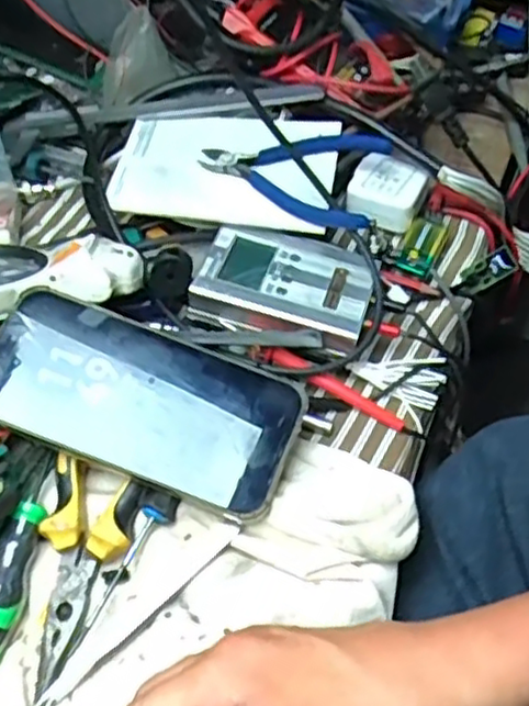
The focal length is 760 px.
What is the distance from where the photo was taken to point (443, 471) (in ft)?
1.506

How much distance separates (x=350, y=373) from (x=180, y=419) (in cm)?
11.8

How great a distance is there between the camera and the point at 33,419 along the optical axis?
14.98 inches

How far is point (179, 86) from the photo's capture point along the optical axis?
54.1 cm

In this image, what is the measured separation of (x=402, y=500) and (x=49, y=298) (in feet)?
0.710

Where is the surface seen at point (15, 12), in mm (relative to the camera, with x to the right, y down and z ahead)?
(-177, -242, 568)

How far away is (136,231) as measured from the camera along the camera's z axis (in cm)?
50.3

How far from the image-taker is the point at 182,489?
37.4 centimetres

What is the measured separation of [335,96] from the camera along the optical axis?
0.521 meters

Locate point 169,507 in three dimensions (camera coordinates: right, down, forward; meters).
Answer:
(-0.048, 0.078, 0.378)

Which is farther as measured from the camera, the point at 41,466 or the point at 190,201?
the point at 190,201

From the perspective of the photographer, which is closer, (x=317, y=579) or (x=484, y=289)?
(x=317, y=579)

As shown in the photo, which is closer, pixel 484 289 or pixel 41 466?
pixel 41 466

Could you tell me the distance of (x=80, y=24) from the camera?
0.517 metres

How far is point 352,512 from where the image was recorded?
0.389 metres

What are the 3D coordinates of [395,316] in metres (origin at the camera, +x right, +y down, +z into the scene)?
(0.080, -0.022, 0.464)

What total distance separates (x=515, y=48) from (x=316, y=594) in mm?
478

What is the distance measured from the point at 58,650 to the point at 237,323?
0.203 metres

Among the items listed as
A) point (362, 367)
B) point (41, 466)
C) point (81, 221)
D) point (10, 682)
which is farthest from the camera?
point (81, 221)

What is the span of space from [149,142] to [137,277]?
0.394ft

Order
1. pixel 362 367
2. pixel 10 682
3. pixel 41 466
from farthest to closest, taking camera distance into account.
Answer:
pixel 362 367, pixel 41 466, pixel 10 682

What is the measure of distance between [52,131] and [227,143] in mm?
125

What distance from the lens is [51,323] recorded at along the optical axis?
40.1 cm
